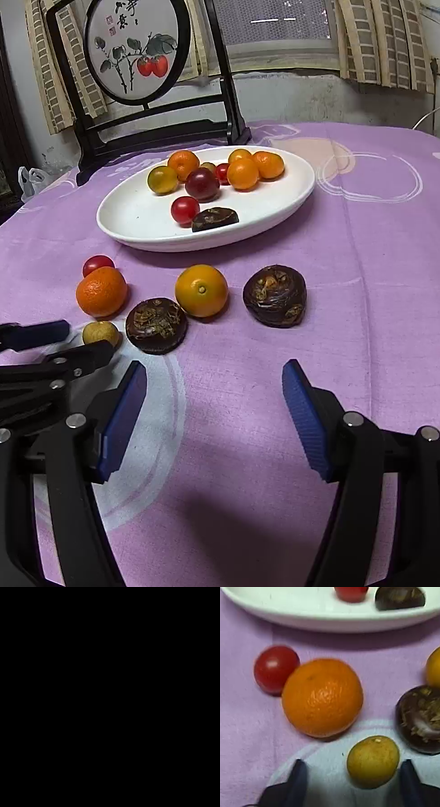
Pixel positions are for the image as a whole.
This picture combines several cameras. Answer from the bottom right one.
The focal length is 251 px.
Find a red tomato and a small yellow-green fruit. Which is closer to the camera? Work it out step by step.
Red tomato: at (276, 670), depth ≈ 14.2 cm
Small yellow-green fruit: at (373, 761), depth ≈ 11.5 cm
Compare the depths: 11.5 < 14.2
Answer: small yellow-green fruit
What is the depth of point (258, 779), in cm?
12.5
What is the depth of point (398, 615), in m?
0.155
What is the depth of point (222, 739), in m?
0.136
